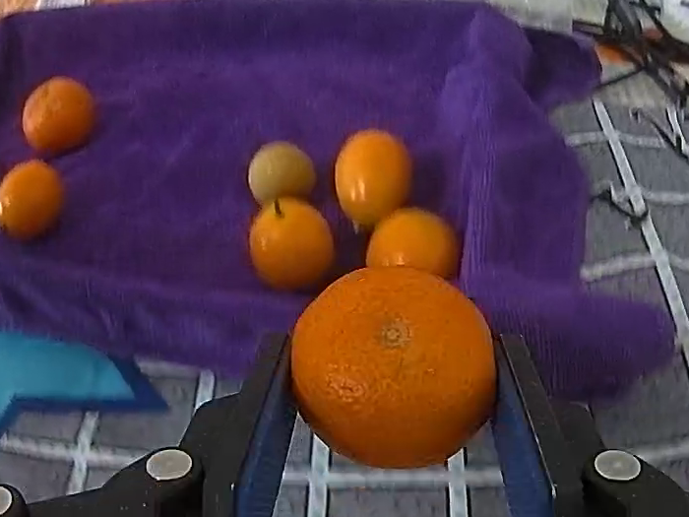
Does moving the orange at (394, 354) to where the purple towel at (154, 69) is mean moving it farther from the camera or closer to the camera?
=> Farther.
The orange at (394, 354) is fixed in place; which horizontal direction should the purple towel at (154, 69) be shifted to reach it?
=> Right.
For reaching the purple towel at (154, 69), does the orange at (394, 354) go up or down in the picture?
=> Up.
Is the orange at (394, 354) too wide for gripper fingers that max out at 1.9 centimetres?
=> Yes.
